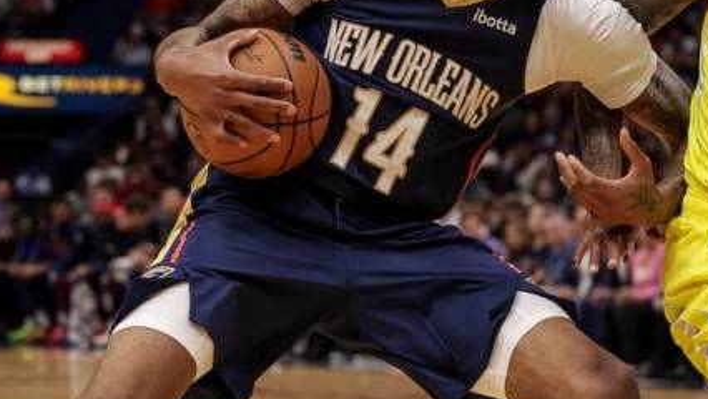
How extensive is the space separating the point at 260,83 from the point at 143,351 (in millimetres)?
736

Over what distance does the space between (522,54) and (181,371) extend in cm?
131

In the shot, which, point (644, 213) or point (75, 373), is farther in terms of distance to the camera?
point (75, 373)

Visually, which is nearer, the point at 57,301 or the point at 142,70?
the point at 57,301

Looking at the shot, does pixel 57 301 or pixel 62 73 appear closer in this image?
pixel 57 301

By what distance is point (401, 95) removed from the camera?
5.41 metres

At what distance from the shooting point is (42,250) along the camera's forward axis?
21.0 m

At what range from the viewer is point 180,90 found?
17.0 feet

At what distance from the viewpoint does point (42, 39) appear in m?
27.4

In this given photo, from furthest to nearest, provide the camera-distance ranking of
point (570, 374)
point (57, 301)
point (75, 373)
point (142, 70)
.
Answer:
1. point (142, 70)
2. point (57, 301)
3. point (75, 373)
4. point (570, 374)

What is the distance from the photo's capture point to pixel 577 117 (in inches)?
231

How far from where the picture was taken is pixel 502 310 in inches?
206

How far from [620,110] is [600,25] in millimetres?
385

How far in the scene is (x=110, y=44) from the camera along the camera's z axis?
2875 cm

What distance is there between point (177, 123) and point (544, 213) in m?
9.09

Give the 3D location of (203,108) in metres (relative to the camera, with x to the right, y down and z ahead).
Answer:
(-0.39, -0.23, 5.15)

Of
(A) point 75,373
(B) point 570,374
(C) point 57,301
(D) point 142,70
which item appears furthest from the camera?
(D) point 142,70

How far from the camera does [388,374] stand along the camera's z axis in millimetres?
16495

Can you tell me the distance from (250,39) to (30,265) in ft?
52.2

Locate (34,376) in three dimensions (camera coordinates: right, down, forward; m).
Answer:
(-2.45, 1.36, 15.41)

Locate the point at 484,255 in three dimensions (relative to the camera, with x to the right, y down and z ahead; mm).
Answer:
(357, 152, 5465)

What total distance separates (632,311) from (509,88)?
36.2 feet

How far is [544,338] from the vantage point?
16.8 feet
